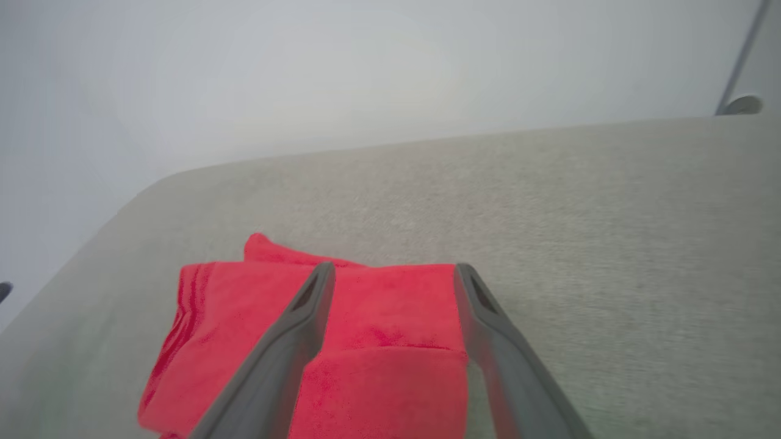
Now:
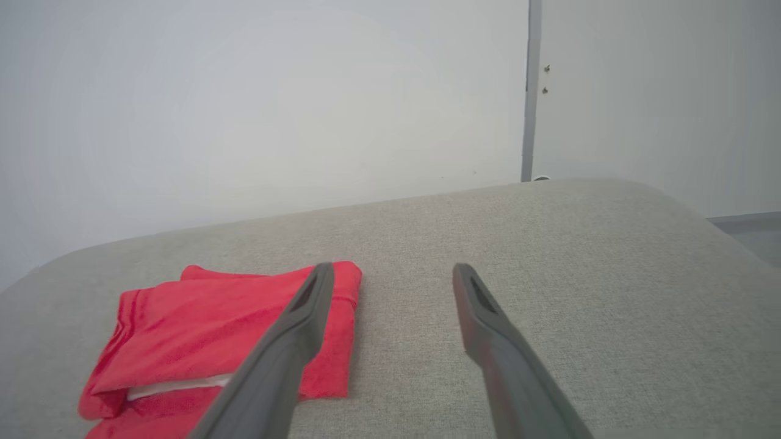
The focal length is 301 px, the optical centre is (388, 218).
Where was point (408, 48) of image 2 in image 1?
out of view
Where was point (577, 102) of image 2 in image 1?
out of view
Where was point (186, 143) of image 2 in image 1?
[248, 60]
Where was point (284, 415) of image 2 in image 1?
on the gripper
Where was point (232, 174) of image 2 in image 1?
[301, 96]
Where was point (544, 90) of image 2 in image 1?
out of view
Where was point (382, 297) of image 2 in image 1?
hidden
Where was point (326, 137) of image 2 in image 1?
[412, 44]
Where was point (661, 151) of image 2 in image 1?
out of view
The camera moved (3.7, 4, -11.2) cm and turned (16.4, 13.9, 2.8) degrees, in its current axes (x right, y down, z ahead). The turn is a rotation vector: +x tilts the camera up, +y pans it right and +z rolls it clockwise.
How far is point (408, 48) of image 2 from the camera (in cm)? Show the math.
Match in image 1: out of view, so can't triangulate
Depth by eye ≈ 50.7 cm
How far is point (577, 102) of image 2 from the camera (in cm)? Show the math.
Match in image 1: out of view, so can't triangulate
Depth by eye ≈ 54.9 cm
